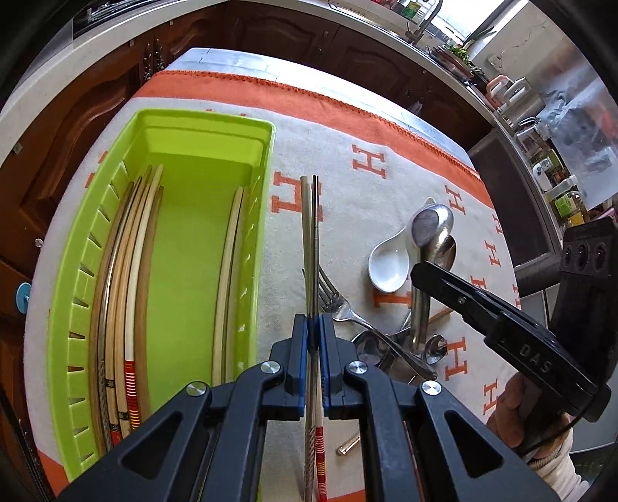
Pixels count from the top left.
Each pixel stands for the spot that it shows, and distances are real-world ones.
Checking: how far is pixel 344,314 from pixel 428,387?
11.3 cm
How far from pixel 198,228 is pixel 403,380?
20.5 cm
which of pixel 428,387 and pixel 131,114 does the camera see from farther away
Pixel 131,114
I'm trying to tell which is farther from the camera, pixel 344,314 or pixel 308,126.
Pixel 308,126
